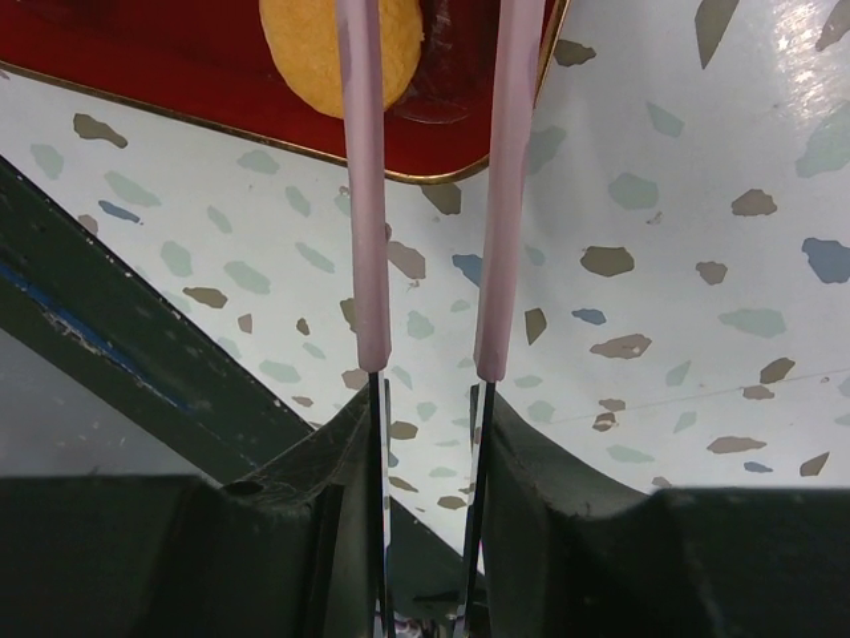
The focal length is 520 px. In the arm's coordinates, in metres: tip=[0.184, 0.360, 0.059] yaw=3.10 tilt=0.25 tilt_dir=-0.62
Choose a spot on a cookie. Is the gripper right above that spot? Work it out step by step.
Cookie: pixel (318, 60)
Where the gripper would land: (461, 284)
Offset right in the picture ≈ -0.036 m
Offset up in the picture ≈ 0.076 m
Picture right, in the arm's axes = (cos(yaw), sin(yaw)) = (cos(3.10), sin(3.10)) = (-0.999, 0.042)
Picture up, in the arm's axes = (-sin(yaw), cos(yaw)) = (-0.042, -0.999)
Move = offset right * picture right + offset up * picture up = -0.036 * (-0.999, 0.042) + 0.076 * (-0.042, -0.999) = (0.033, -0.077) m
Goal = tip + move = (0.184, 0.360) + (0.033, -0.077) = (0.217, 0.283) m
Distance to move = sqrt(0.033^2 + (-0.077)^2) = 0.084 m
Lined up (within 0.02 m)? 0.084 >= 0.02, so no
